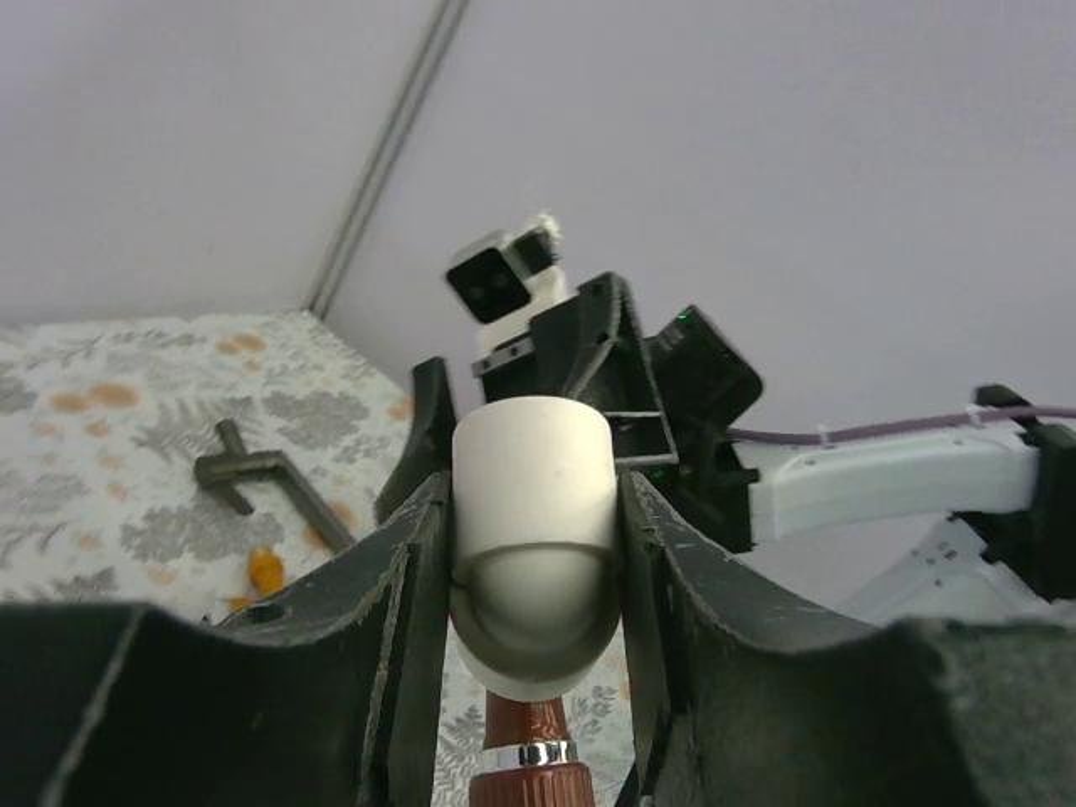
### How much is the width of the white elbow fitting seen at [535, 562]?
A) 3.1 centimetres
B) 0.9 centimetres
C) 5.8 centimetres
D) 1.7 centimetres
A

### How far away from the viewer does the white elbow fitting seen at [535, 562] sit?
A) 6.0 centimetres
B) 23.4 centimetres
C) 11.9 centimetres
C

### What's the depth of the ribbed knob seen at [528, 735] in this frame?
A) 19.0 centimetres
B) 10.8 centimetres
A

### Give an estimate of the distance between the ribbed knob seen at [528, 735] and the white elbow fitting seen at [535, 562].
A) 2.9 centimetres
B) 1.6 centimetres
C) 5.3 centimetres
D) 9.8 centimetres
D

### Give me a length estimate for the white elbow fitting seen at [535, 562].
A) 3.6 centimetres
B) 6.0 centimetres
B

